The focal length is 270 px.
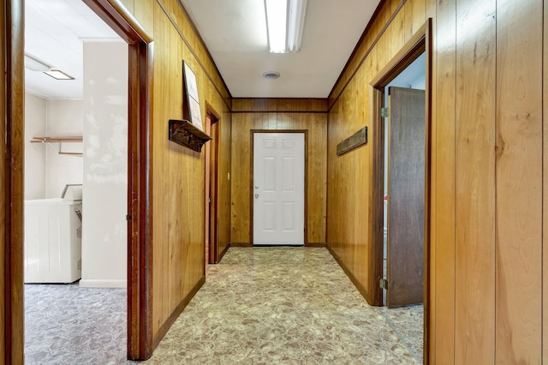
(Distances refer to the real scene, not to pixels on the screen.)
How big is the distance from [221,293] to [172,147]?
1523 mm

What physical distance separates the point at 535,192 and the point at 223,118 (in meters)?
3.64

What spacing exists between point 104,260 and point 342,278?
2.58m

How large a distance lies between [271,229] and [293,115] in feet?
6.56

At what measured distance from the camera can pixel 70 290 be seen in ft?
9.12

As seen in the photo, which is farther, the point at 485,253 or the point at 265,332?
the point at 265,332

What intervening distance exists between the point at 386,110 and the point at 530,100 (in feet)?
5.10

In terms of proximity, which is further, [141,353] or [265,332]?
[265,332]

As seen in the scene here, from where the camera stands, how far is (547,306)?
2.73 feet

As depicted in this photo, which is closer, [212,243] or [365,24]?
[365,24]

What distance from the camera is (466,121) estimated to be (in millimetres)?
1209

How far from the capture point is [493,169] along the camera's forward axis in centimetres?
105

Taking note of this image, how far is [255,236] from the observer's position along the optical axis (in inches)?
187

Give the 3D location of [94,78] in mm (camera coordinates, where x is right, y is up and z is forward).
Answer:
(-1843, 1069, 2814)

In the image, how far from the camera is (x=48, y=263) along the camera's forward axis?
2889 mm

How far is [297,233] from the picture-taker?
4750mm

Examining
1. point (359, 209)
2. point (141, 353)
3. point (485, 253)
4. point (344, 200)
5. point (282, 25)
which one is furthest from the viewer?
point (344, 200)

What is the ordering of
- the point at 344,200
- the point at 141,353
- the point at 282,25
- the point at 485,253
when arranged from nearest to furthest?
1. the point at 485,253
2. the point at 141,353
3. the point at 282,25
4. the point at 344,200

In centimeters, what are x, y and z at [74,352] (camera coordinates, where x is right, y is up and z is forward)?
(-129, -110, 177)

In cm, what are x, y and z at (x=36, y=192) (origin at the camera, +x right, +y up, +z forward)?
(-396, -16, 457)

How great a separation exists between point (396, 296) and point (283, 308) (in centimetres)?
99

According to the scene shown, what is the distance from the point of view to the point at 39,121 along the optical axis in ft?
15.0

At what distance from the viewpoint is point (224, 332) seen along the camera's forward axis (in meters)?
2.00
